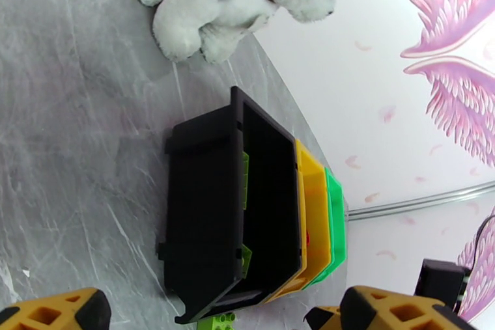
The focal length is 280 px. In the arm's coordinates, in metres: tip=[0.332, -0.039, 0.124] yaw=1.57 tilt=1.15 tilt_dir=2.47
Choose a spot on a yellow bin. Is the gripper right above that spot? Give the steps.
Yellow bin: pixel (312, 194)
Where the gripper would land: (84, 275)
Gap right in the picture ≈ 0.293 m
Gap up in the picture ≈ 0.106 m
Picture right, in the arm's axes = (cos(yaw), sin(yaw)) = (cos(1.57), sin(1.57)) = (0.001, 1.000)
Picture up, in the arm's axes = (-sin(yaw), cos(yaw)) = (-1.000, 0.001)
Move = gap right × picture right + gap up × picture up = 0.293 × (0.001, 1.000) + 0.106 × (-1.000, 0.001) = (-0.106, 0.293) m
New position = tip + move = (0.332, -0.039) + (-0.106, 0.293) = (0.226, 0.254) m
Distance to move = √((-0.106)² + 0.293²) = 0.312 m
Lined up (within 0.02 m)? 0.312 ≥ 0.02, so no
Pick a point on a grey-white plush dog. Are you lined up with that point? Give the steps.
Grey-white plush dog: pixel (212, 6)
Where the gripper would land: (84, 275)
Gap right in the picture ≈ 0.038 m
Gap up in the picture ≈ 0.228 m
Picture right, in the arm's axes = (cos(yaw), sin(yaw)) = (cos(1.57), sin(1.57)) = (0.001, 1.000)
Picture up, in the arm's axes = (-sin(yaw), cos(yaw)) = (-1.000, 0.001)
Move = gap right × picture right + gap up × picture up = 0.038 × (0.001, 1.000) + 0.228 × (-1.000, 0.001) = (-0.228, 0.038) m
New position = tip + move = (0.332, -0.039) + (-0.228, 0.038) = (0.104, -0.001) m
Distance to move = √((-0.228)² + 0.038²) = 0.231 m
Lined up (within 0.02 m)? 0.231 ≥ 0.02, so no
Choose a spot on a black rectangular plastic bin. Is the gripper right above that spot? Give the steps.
Black rectangular plastic bin: pixel (210, 224)
Where the gripper would land: (84, 275)
Gap right in the picture ≈ 0.067 m
Gap up in the picture ≈ 0.042 m
Picture right, in the arm's axes = (cos(yaw), sin(yaw)) = (cos(1.57), sin(1.57)) = (0.001, 1.000)
Picture up, in the arm's axes = (-sin(yaw), cos(yaw)) = (-1.000, 0.001)
Move = gap right × picture right + gap up × picture up = 0.067 × (0.001, 1.000) + 0.042 × (-1.000, 0.001) = (-0.042, 0.067) m
New position = tip + move = (0.332, -0.039) + (-0.042, 0.067) = (0.290, 0.028) m
Distance to move = √((-0.042)² + 0.067²) = 0.079 m
Lined up (within 0.02 m)? 0.079 ≥ 0.02, so no
